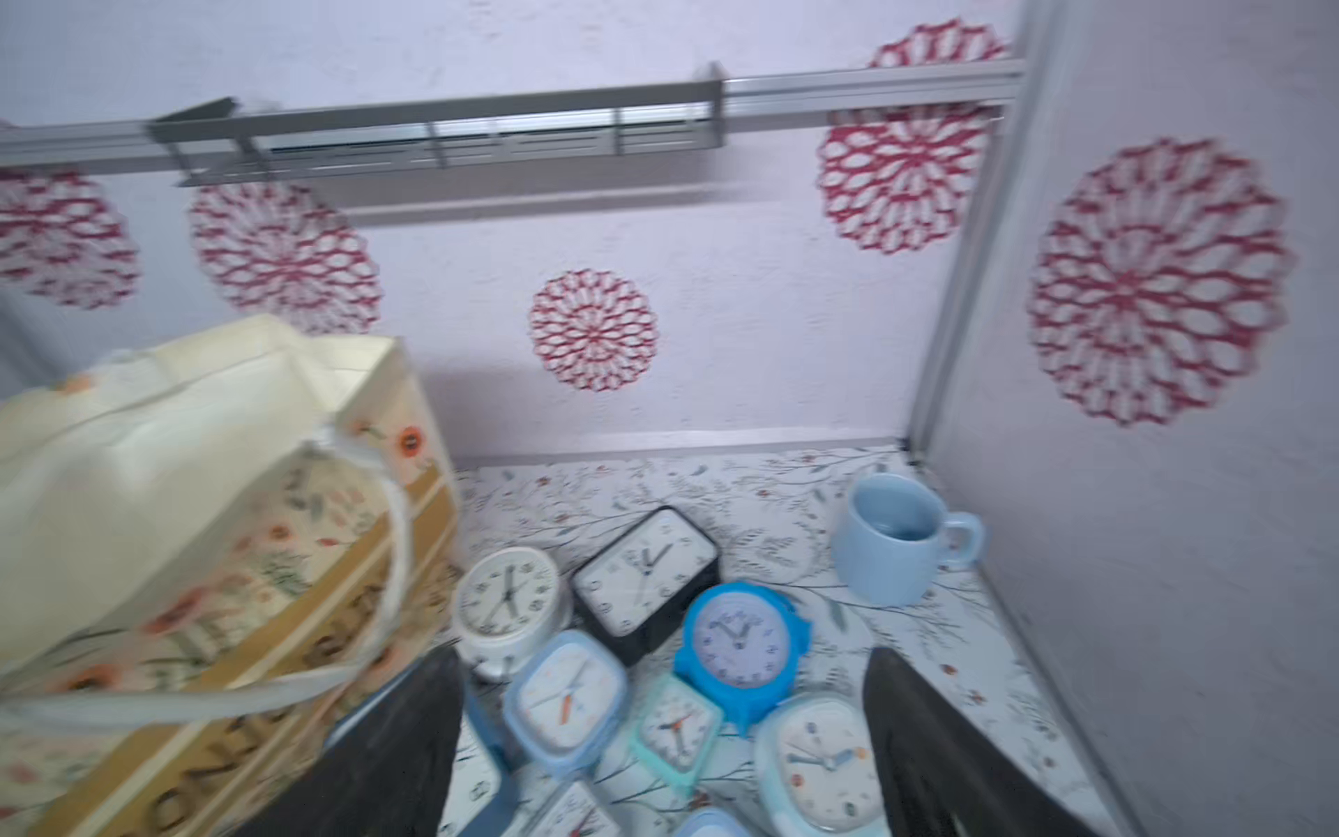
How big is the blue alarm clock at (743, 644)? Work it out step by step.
Real size ~ 10.9 cm
Edges: (700, 691), (786, 599)
Apparent size = sqrt((786 - 700)**2 + (691 - 599)**2) = 126 px
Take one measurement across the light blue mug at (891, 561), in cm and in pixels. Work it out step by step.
Real size ~ 11.9 cm
Edges: (869, 600), (933, 491)
Apparent size = sqrt((933 - 869)**2 + (600 - 491)**2) = 126 px
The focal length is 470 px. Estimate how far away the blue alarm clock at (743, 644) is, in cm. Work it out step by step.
Depth = focal length * real size / apparent size = 470 * 10.9 / 126 = 40.7 cm
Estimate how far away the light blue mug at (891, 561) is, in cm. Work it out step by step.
Depth = focal length * real size / apparent size = 470 * 11.9 / 126 = 44.4 cm
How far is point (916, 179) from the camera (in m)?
0.529
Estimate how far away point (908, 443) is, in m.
0.663
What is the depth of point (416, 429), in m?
0.415
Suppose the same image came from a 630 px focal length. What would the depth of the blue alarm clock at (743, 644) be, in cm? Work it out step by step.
Depth = focal length * real size / apparent size = 630 * 10.9 / 126 = 54.5 cm
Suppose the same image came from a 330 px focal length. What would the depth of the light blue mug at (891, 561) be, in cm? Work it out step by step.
Depth = focal length * real size / apparent size = 330 * 11.9 / 126 = 31.2 cm
